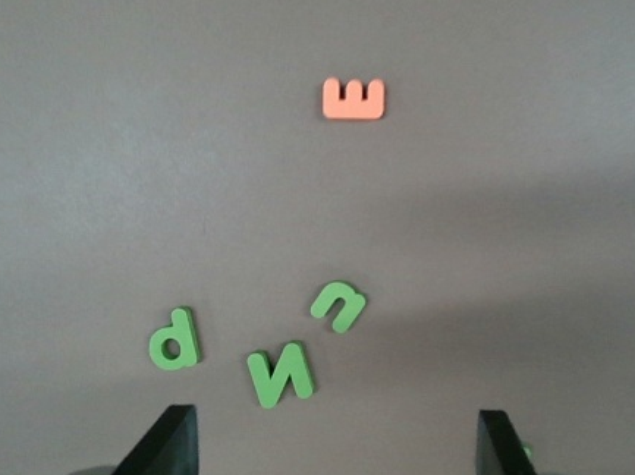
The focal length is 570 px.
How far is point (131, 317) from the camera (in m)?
0.310
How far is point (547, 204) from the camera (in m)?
0.316
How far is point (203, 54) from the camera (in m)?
0.301
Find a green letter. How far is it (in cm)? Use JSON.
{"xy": [291, 365], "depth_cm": 30.9}
